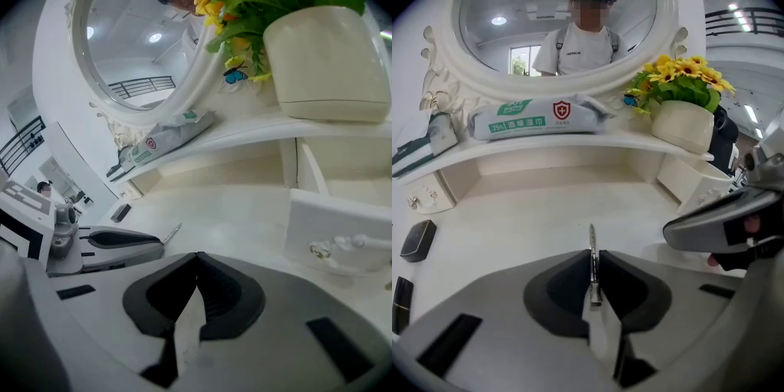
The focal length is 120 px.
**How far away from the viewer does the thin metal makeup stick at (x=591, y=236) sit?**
~12.6 cm

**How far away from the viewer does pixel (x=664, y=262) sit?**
~10.1 cm

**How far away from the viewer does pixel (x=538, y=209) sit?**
~15.9 cm

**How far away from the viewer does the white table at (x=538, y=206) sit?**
~16.4 cm

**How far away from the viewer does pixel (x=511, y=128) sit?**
~10.6 cm

